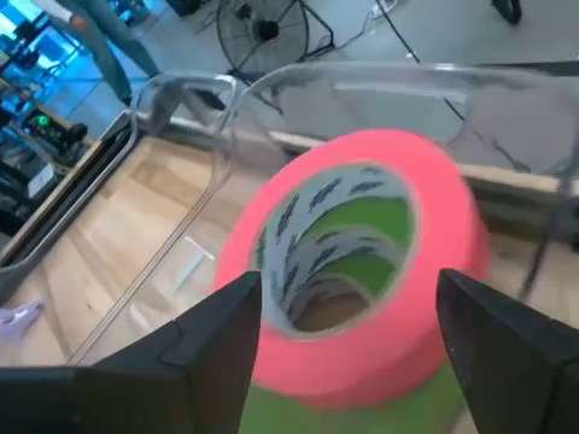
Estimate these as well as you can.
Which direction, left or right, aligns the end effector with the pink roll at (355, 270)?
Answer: right
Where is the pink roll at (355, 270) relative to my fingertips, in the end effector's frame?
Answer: right by 1.0 cm / down by 4.2 cm / forward by 8.8 cm
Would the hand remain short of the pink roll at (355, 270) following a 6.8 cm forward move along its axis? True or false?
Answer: true
